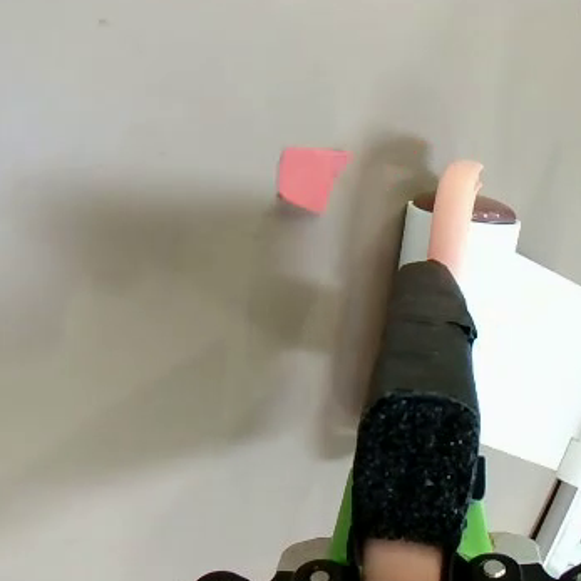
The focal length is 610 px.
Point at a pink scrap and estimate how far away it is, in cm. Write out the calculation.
Pixel: (312, 176)
Endpoints: (307, 213), (316, 147)
Apparent size = √((316 − 307)² + (213 − 147)²) = 67 px
Physical size ≈ 2.1 cm
Depth = focal length × physical size ÷ apparent size = 610 × 2.1 ÷ 67 = 19.1 cm
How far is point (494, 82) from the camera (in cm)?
25.9
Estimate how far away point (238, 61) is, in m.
0.149
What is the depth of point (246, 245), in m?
0.175
